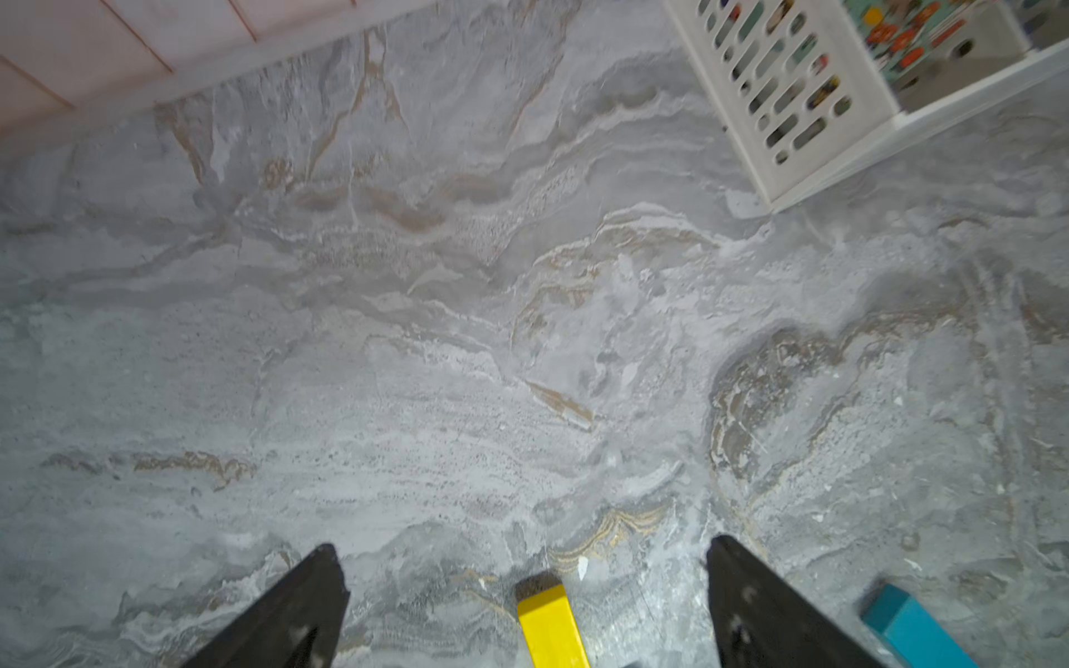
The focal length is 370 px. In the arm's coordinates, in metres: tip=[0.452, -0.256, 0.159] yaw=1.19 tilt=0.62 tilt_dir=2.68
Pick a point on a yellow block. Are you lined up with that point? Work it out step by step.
Yellow block: pixel (547, 620)
Going straight down, the gripper lands at: (511, 462)
Gap right in the picture ≈ 0.020 m
Gap up in the picture ≈ -0.079 m
Picture right, in the arm's axes = (cos(yaw), sin(yaw)) = (cos(1.19), sin(1.19)) = (0.372, 0.928)
Picture up, in the arm's axes = (-sin(yaw), cos(yaw)) = (-0.928, 0.372)
Move = gap right × picture right + gap up × picture up = 0.020 × (0.372, 0.928) + (-0.079) × (-0.928, 0.372) = (0.081, -0.011) m
Goal = tip + move = (0.452, -0.256) + (0.081, -0.011) = (0.533, -0.267) m
Length of the move = √(0.081² + (-0.011)²) = 0.082 m
Lined up (within 0.02 m)? 0.082 ≥ 0.02, so no
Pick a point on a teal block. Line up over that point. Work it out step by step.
Teal block: pixel (903, 624)
Going straight down, the gripper lands at: (511, 462)
Gap right in the picture ≈ 0.236 m
Gap up in the picture ≈ -0.089 m
Picture right, in the arm's axes = (cos(yaw), sin(yaw)) = (cos(1.19), sin(1.19)) = (0.372, 0.928)
Picture up, in the arm's axes = (-sin(yaw), cos(yaw)) = (-0.928, 0.372)
Move = gap right × picture right + gap up × picture up = 0.236 × (0.372, 0.928) + (-0.089) × (-0.928, 0.372) = (0.170, 0.186) m
Goal = tip + move = (0.452, -0.256) + (0.170, 0.186) = (0.622, -0.070) m
Length of the move = √(0.170² + 0.186²) = 0.252 m
Lined up to begin with (within 0.02 m)? 0.252 ≥ 0.02, so no
